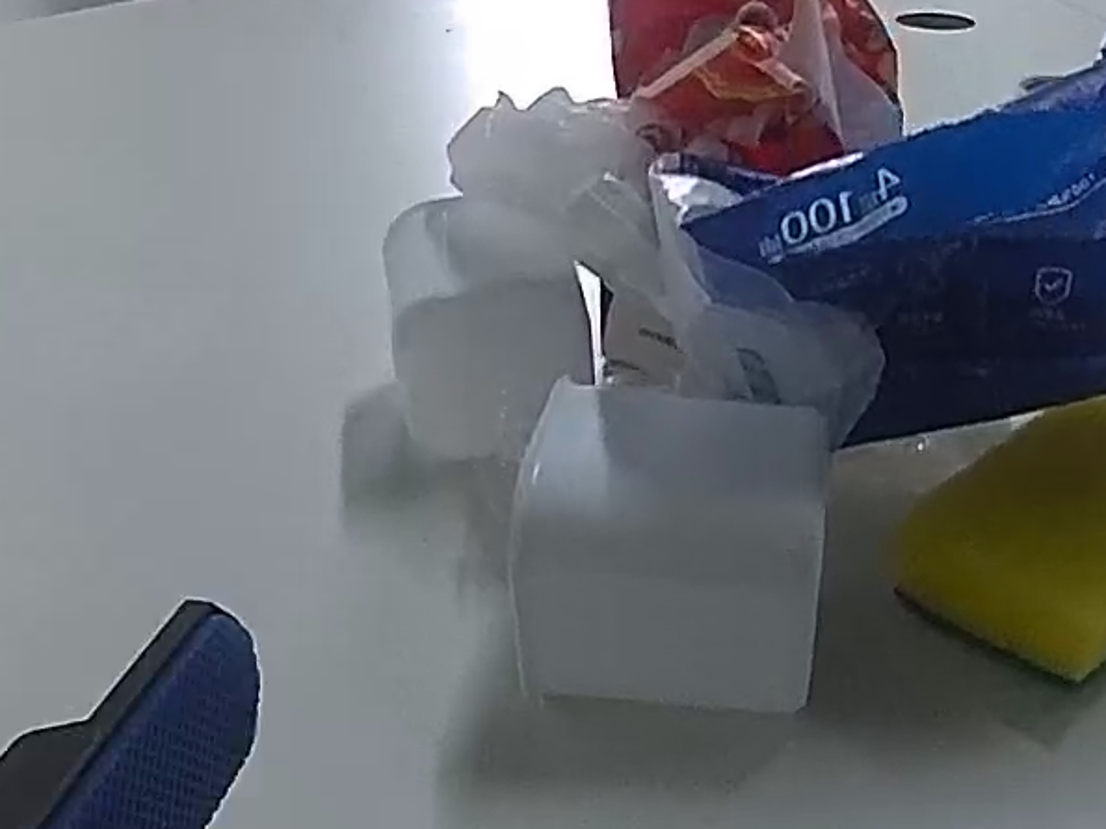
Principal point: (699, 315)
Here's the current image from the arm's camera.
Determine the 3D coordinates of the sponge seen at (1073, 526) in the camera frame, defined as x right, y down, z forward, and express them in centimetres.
(8.0, 5.2, 24.7)
